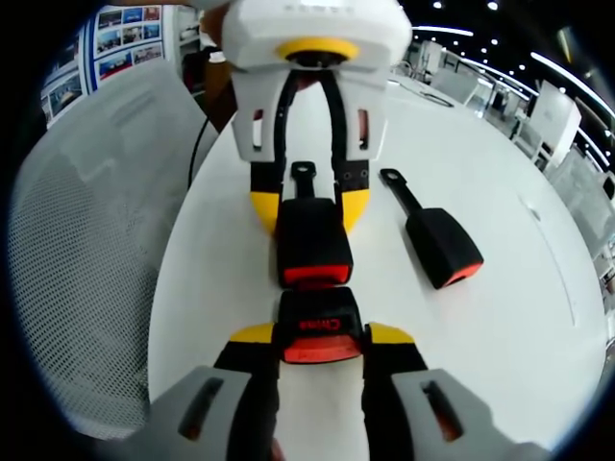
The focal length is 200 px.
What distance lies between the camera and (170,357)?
0.337 feet

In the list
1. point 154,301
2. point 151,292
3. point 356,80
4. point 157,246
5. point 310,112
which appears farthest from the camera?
point 310,112

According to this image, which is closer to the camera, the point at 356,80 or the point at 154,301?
the point at 356,80

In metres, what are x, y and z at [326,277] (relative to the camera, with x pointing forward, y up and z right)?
(0.132, -0.028, 0.008)

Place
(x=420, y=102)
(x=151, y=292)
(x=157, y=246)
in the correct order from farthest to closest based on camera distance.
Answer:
1. (x=420, y=102)
2. (x=157, y=246)
3. (x=151, y=292)

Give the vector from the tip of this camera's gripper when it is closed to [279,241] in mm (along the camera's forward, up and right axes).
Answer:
(14, 57, -29)

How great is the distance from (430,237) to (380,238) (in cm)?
4.6

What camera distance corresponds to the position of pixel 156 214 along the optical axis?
0.590ft

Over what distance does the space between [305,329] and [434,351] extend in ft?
0.340

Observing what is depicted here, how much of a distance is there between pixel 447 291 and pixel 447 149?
31.3 cm

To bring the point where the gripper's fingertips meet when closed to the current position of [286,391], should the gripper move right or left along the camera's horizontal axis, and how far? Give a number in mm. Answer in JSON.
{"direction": "left", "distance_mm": 22}

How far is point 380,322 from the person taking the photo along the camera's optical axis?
0.431ft

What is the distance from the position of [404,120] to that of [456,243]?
0.371 meters

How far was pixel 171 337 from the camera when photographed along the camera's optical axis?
0.113 m

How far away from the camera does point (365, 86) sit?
0.095 m

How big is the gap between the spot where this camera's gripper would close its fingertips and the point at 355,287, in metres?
0.041

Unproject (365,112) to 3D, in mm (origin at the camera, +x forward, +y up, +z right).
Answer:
(108, 76, 32)

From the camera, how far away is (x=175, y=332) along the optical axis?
11.6cm

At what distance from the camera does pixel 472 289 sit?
0.144m

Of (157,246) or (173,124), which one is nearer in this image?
(157,246)

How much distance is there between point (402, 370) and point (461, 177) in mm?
319

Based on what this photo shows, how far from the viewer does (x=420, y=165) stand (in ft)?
0.852

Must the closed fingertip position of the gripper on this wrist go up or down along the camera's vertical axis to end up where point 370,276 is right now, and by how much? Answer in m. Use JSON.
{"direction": "up", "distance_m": 0.029}

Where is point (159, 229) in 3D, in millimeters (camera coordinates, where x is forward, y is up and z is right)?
(181, 6, -177)

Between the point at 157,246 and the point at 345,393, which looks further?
the point at 157,246

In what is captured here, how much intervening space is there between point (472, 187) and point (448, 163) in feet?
0.202

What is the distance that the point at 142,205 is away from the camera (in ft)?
0.526
